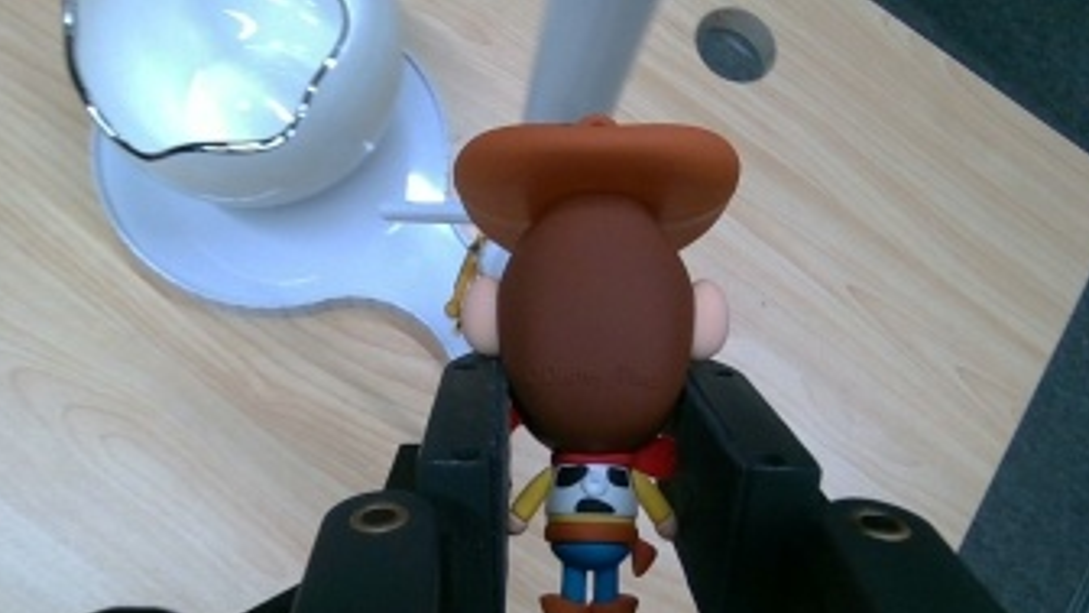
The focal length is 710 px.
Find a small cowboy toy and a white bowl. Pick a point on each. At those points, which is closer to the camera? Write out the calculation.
Small cowboy toy: at (591, 192), depth ~ 10.1 cm
White bowl: at (238, 89), depth ~ 34.5 cm
Compare the depths: 10.1 < 34.5
Answer: small cowboy toy
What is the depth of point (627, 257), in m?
0.094
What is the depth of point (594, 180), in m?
0.098
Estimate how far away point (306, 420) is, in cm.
33.4
